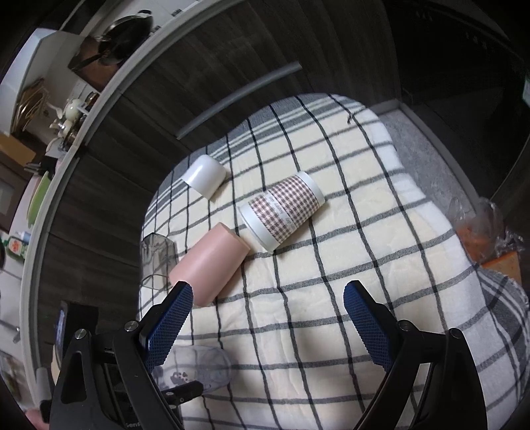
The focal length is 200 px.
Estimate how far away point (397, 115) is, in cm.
74.0
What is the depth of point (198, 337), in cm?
27.2
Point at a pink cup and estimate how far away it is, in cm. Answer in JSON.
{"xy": [214, 259], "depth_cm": 24.4}
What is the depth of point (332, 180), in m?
0.266
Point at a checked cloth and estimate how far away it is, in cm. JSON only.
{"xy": [304, 370], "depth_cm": 19.0}
